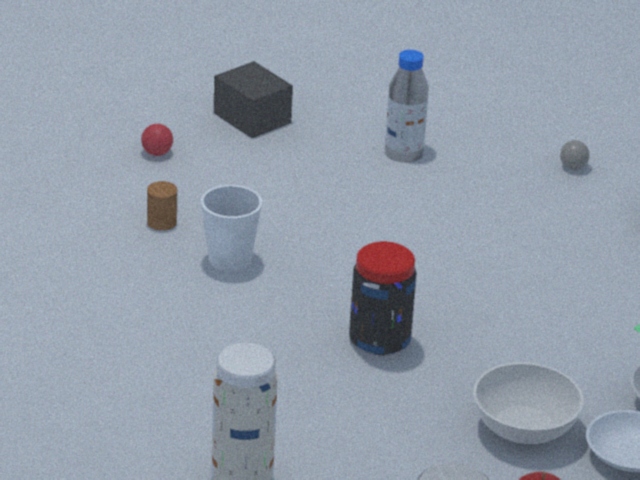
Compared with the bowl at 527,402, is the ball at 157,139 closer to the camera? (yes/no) No.
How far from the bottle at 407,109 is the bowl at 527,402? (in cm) 50
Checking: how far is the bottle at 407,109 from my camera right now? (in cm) 274
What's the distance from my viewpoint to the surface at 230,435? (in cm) 220
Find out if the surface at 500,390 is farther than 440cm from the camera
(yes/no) No.
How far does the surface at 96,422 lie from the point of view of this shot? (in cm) 233
